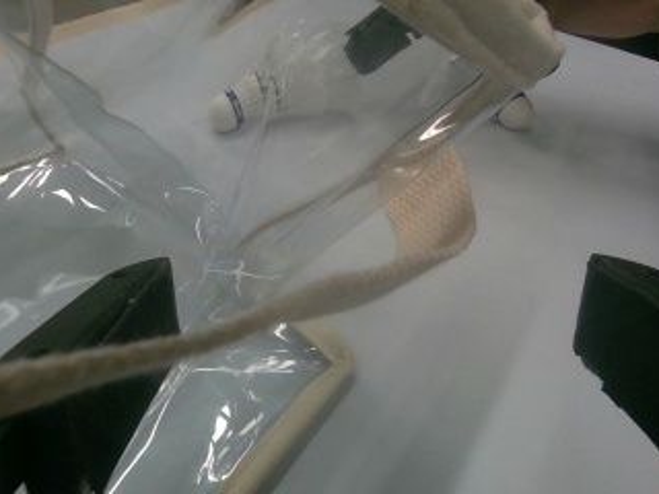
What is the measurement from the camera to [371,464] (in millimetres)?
165

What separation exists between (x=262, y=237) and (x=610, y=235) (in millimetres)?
211

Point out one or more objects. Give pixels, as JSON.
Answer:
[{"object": "beige strap", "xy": [213, 340]}]

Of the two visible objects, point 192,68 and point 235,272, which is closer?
point 235,272

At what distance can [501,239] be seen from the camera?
26.0 centimetres

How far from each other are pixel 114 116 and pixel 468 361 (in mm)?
280

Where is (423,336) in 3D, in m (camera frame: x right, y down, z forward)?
(0.044, 0.042, 0.207)

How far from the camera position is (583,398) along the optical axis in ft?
0.630

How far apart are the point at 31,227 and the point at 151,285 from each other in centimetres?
19.6

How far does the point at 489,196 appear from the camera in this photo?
289 millimetres

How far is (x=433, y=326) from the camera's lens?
212 millimetres

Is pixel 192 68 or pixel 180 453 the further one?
pixel 192 68

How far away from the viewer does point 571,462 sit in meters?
0.172

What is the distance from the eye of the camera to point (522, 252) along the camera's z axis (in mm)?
255

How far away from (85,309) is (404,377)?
147mm

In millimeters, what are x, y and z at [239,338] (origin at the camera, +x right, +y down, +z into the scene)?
(-37, 37, 183)

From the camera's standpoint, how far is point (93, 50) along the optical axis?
38.4cm

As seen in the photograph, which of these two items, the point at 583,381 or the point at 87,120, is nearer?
the point at 583,381
